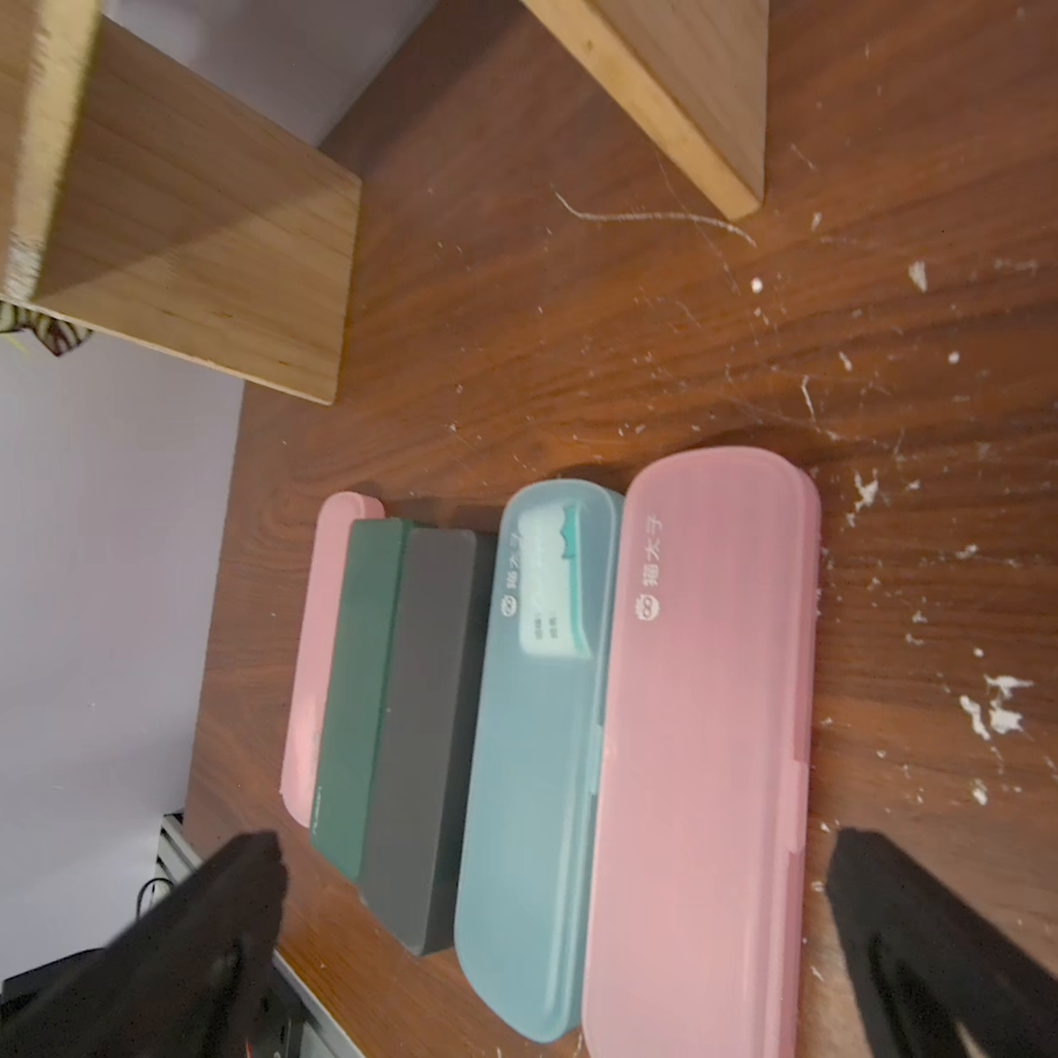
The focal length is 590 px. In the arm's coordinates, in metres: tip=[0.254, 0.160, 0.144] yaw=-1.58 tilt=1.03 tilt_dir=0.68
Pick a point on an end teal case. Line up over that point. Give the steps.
End teal case: pixel (525, 872)
Going straight down, the gripper lands at: (867, 796)
Error right in the image ≈ -0.139 m
Error up in the image ≈ -0.042 m
Image right, in the arm's axes = (cos(yaw), sin(yaw)) = (cos(-1.58), sin(-1.58)) = (-0.009, -1.000)
Image up, in the arm's axes = (-sin(yaw), cos(yaw)) = (1.000, -0.009)
Move = error right · image right + error up · image up = -0.139 · (-0.009, -1.000) + (-0.042) · (1.000, -0.009) = (-0.041, 0.139) m
Goal = tip + move = (0.254, 0.160) + (-0.041, 0.139) = (0.213, 0.299) m
Distance to move = √((-0.041)² + 0.139²) = 0.145 m
Lined up before the move (within 0.02 m)? 0.145 ≥ 0.02, so no
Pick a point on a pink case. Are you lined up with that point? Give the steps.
Pink case: pixel (695, 923)
Going straight down, the gripper lands at: (867, 796)
Error right in the image ≈ -0.054 m
Error up in the image ≈ -0.041 m
Image right, in the arm's axes = (cos(yaw), sin(yaw)) = (cos(-1.58), sin(-1.58)) = (-0.009, -1.000)
Image up, in the arm's axes = (-sin(yaw), cos(yaw)) = (1.000, -0.009)
Move = error right · image right + error up · image up = -0.054 · (-0.009, -1.000) + (-0.041) · (1.000, -0.009) = (-0.041, 0.054) m
Goal = tip + move = (0.254, 0.160) + (-0.041, 0.054) = (0.213, 0.214) m
Distance to move = √((-0.041)² + 0.054²) = 0.068 m
Lined up (within 0.02 m)? 0.068 ≥ 0.02, so no
